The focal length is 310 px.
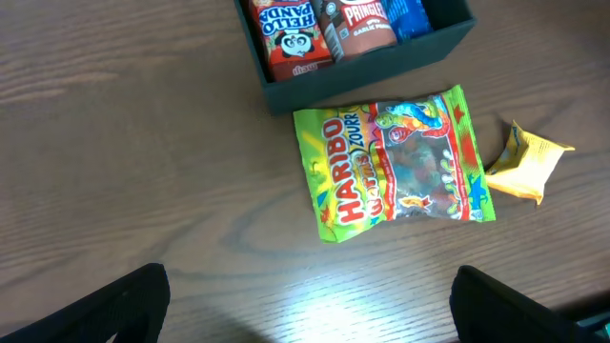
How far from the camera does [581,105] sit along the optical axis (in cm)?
33.9

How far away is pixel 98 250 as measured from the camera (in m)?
0.33

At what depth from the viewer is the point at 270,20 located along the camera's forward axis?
0.986 ft

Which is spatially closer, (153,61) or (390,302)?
(390,302)

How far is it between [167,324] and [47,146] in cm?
23.7

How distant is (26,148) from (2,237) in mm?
99

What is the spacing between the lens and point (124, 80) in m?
0.35

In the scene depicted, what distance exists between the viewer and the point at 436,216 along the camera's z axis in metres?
0.30

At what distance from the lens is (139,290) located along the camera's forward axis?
0.08 m

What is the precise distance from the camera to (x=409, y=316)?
315mm

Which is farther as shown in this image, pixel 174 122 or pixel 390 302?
pixel 174 122

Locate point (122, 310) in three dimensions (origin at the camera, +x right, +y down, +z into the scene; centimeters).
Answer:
(-4.5, 3.3, 7.4)

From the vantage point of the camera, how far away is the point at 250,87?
34.6cm

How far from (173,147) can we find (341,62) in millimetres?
201

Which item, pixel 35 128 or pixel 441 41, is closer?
pixel 441 41

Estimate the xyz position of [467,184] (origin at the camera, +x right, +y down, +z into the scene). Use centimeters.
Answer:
(15.7, 1.2, 30.4)

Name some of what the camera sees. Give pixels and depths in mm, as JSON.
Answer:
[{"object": "Haribo bag", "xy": [396, 167], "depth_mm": 298}, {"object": "container", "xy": [362, 78], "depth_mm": 318}]

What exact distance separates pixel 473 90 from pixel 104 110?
1.357 feet
